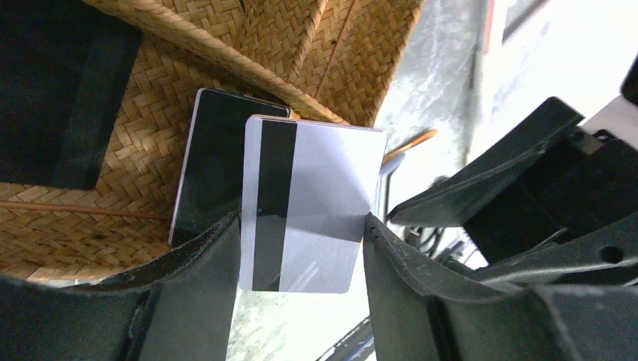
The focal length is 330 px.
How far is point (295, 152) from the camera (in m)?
0.128
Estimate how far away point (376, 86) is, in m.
0.227
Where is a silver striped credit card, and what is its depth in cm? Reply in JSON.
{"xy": [311, 159], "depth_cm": 13.0}
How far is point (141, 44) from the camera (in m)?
0.161
